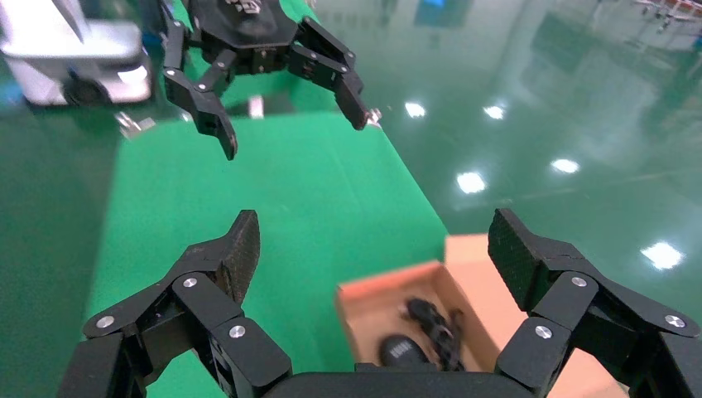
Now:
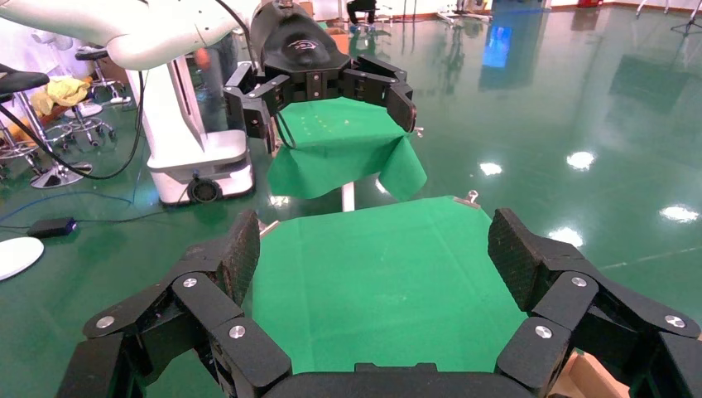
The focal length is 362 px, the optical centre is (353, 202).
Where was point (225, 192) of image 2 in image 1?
[114, 99]
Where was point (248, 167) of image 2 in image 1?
[144, 73]
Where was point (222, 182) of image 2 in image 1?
[110, 86]
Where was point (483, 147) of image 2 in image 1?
[407, 81]
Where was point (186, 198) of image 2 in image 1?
[61, 99]
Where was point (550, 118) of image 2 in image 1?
[473, 62]
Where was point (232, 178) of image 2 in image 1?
[123, 83]
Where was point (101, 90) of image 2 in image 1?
out of view
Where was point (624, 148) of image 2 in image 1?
[532, 99]
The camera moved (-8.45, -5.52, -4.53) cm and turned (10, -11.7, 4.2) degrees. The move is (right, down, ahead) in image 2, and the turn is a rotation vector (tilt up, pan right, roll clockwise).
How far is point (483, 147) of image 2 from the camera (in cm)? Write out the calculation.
In image 1: (407, 81)
Lens distortion: small
Corrected for the turn = (407, 81) rotated by (-10, 11.7, -4.2) degrees = (475, 138)
Parallax in y = 138 − 147 = -9 px, too small to triangulate
Depth by eye ≈ 259.7 cm
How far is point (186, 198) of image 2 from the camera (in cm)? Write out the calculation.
In image 1: (61, 99)
Lens distortion: small
Corrected for the turn = (61, 99) rotated by (-10, 11.7, -4.2) degrees = (169, 189)
Parallax in x = 169 − 186 = -17 px
Pixels from centre = 169 − 353 = -184 px
Depth = (focal length × move right − pixels from centre × move ahead) / parallax = (362 × (-8.45) − (-184) × (-4.53)) / (-17) = (-3058.9 − 833.52) / (-17) = -3892.42 / (-17) = 229.0 cm
